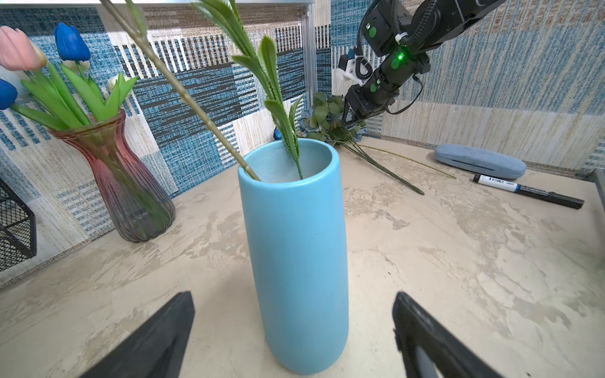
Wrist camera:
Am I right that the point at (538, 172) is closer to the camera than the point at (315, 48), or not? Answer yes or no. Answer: yes
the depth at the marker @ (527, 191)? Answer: Around 39.5 centimeters.
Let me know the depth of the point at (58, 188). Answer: Somewhere near 40.9 centimeters.
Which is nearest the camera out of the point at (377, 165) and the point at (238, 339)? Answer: The point at (238, 339), I think.
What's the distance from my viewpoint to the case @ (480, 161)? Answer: The case @ (480, 161) sits about 45.6 centimeters away.
